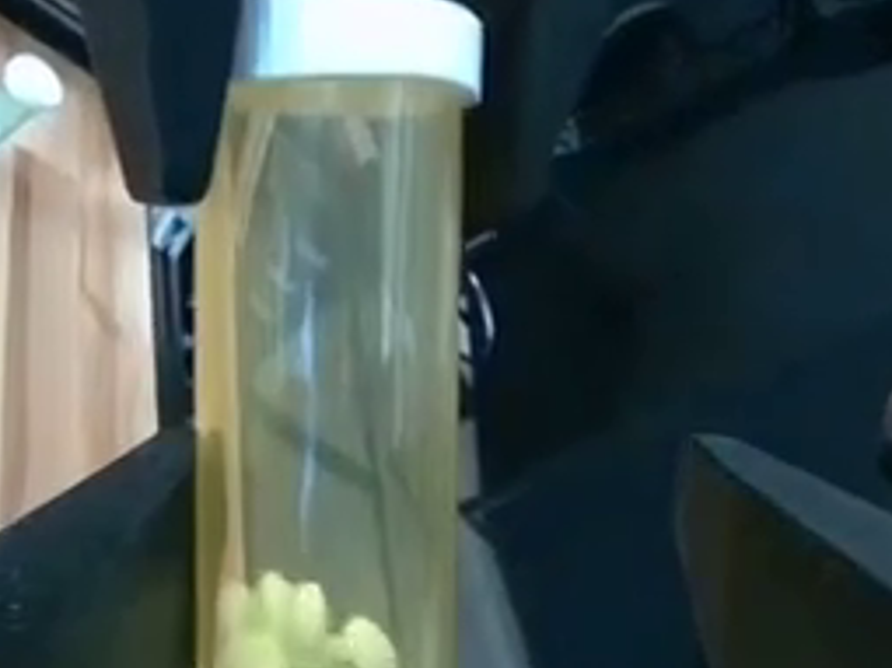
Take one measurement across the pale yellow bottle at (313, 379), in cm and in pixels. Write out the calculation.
True size ≈ 2.3 cm
Edges: (198, 375), (457, 386)
Size in the image = √((457 − 198)² + (386 − 375)²) = 259 px
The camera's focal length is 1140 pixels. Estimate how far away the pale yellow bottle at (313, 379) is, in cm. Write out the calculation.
Distance = focal length × true size / size in the image = 1140 × 2.3 / 259 = 10.1 cm
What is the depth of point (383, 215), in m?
0.098
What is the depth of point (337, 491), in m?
0.098
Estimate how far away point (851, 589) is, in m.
0.076
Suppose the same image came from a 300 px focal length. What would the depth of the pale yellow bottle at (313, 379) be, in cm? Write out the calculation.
Distance = focal length × true size / size in the image = 300 × 2.3 / 259 = 2.7 cm
